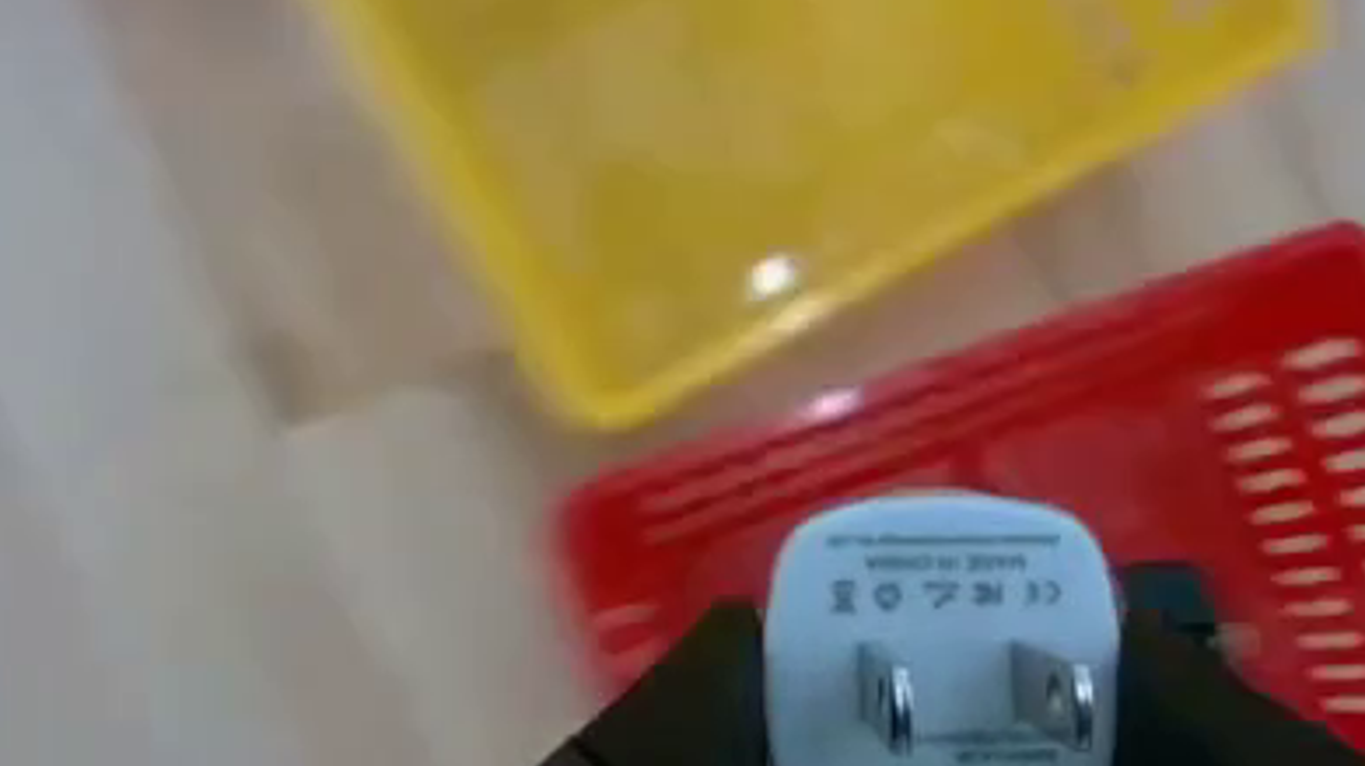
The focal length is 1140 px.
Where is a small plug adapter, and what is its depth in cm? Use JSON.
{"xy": [936, 676], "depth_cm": 9.1}
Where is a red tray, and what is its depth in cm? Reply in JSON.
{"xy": [1349, 526], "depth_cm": 21.9}
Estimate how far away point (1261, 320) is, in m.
0.21
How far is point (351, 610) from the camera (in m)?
0.21
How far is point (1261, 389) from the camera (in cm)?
22.0
